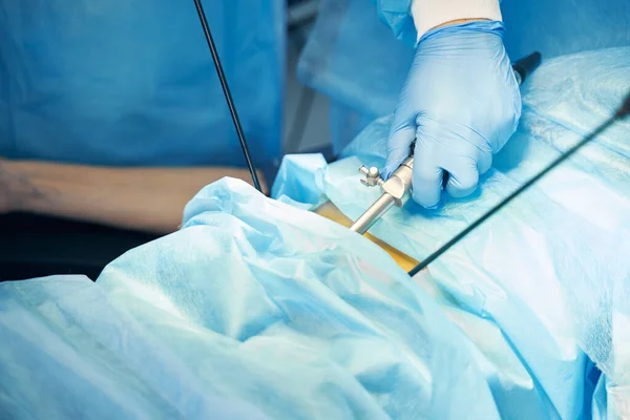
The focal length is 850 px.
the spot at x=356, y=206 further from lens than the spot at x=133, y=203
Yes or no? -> No.
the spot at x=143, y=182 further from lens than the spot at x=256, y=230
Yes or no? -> Yes.
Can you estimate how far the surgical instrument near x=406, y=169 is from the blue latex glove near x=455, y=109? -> Approx. 63 millimeters.
